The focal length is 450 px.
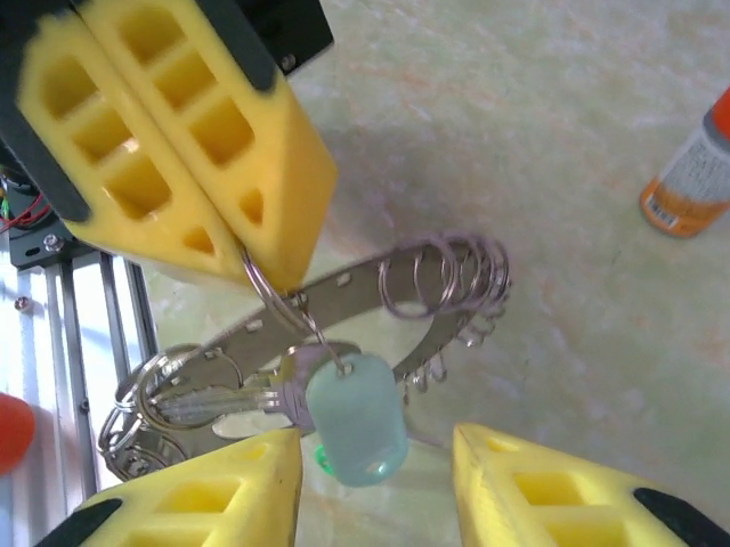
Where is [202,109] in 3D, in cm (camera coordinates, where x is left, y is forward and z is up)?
(3.0, 8.1, 3.0)

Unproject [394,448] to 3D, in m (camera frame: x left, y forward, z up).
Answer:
(-0.006, 0.110, -0.043)

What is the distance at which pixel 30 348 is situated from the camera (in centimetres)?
31.1

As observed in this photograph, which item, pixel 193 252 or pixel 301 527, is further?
pixel 301 527

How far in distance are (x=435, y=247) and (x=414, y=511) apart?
20.3 centimetres

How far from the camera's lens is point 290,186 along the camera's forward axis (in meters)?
0.09

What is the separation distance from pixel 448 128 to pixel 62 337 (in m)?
0.35

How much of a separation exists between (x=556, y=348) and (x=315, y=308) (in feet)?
0.81

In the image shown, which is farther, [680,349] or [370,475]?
[680,349]

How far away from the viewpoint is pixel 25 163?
0.08m

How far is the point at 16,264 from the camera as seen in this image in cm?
33.3

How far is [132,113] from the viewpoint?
8.1 cm

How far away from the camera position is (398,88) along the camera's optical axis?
0.43 meters

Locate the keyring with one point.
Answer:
(353, 278)

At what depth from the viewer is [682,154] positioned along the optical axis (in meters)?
0.30

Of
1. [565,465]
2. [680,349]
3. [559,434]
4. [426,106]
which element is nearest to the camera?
[565,465]

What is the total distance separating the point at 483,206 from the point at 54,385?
337 mm

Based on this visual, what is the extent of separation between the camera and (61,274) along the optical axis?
0.34m

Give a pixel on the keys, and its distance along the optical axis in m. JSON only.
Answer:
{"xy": [343, 416], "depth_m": 0.103}
